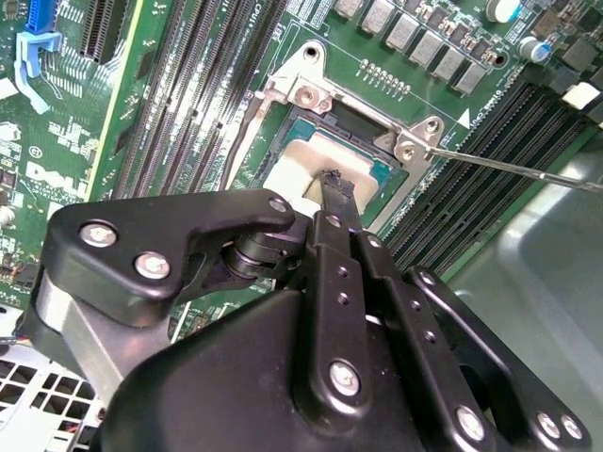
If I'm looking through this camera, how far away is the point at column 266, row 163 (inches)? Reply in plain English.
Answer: Roughly 6.1 inches.
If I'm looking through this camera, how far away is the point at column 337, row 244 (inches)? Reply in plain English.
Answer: Roughly 4.5 inches.
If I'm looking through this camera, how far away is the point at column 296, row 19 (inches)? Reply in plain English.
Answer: Roughly 5.0 inches.
